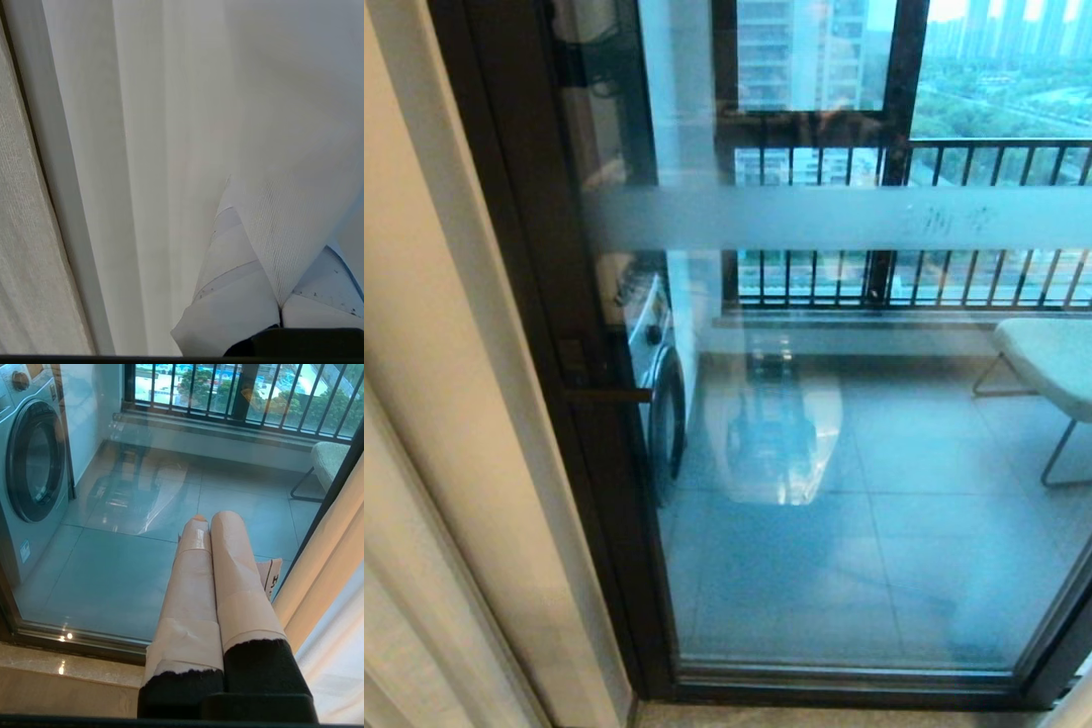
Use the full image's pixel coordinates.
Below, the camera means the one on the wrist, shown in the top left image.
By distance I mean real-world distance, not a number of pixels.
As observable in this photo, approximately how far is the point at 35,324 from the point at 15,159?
0.236 m

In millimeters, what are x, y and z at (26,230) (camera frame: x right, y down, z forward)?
(-131, 42, 306)

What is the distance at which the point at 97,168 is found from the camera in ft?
0.810

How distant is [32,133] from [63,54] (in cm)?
6.7

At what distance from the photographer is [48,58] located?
20.5 centimetres

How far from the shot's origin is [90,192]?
0.856 ft

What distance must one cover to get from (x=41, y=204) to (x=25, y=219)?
0.091 ft

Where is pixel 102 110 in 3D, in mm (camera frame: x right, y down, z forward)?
(-49, -45, 218)

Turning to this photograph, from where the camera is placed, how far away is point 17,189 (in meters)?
0.280

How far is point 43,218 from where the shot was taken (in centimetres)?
29.2

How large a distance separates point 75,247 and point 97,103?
143 millimetres

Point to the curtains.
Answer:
(293, 222)

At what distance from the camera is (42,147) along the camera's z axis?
247 millimetres

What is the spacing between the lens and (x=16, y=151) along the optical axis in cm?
25.7

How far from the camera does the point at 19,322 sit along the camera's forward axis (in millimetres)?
415
